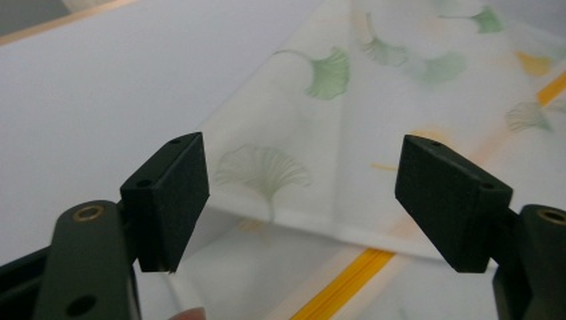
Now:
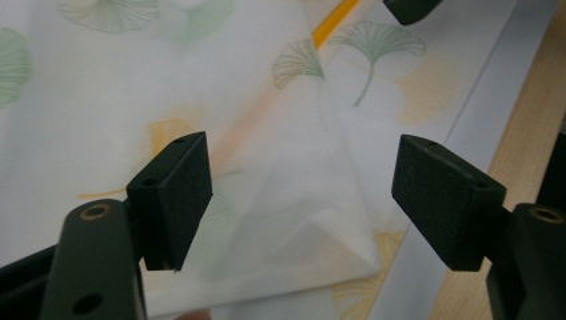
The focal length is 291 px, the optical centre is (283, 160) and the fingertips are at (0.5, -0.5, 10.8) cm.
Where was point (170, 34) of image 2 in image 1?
[415, 74]
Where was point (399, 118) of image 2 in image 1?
out of view
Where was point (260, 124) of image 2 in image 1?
[500, 153]
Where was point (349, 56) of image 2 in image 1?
[564, 119]
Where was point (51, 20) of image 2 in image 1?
[353, 48]
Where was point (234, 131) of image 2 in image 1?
[479, 151]
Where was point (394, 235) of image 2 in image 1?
out of view
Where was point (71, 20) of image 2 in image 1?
[362, 50]
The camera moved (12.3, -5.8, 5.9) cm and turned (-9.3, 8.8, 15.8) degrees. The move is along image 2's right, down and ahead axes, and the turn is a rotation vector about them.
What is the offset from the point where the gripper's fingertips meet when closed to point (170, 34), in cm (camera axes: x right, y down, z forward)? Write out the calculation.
In image 1: (415, 74)
Lens distortion: small
Without the rotation = (415, 74) rotated by (9.3, -8.8, -15.8) degrees = (337, -2)
Shift in x = 337 - 170 = 167 px
Pixels from centre = 337 - 283 = 54 px
Depth = (focal length * move right - pixels from centre * move ahead) / shift = (291 * 12.3 - 54 * 5.9) / 167 = (3579.3 - 318.6) / 167 = 3260.7 / 167 = 19.5 cm
Right of the camera: about -7.6 cm
Down from the camera: about -8.6 cm
From the fingertips = (right, down, depth) - fingertips = (-7.6, -8.6, 19.5) - (0.5, -0.5, 10.8) = (-8.1, -8.1, 8.7) cm
If I closed now, would that point be between the fingertips? no
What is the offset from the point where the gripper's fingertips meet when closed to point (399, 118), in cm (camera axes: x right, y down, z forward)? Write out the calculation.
In image 1: out of view, so can't triangulate
Estimated depth: about 16.2 cm
Right of the camera = (x - centre x) * depth / focal length = (399 - 283) * 16.2 / 291 = 6.5 cm
Down from the camera = (y - centre y) * depth / focal length = (118 - 160) * 16.2 / 291 = -2.3 cm
From the fingertips = (right, down, depth) - fingertips = (6.5, -2.3, 16.2) - (0.5, -0.5, 10.8) = (6.0, -1.8, 5.4) cm
If I closed now, would that point be between the fingertips? no
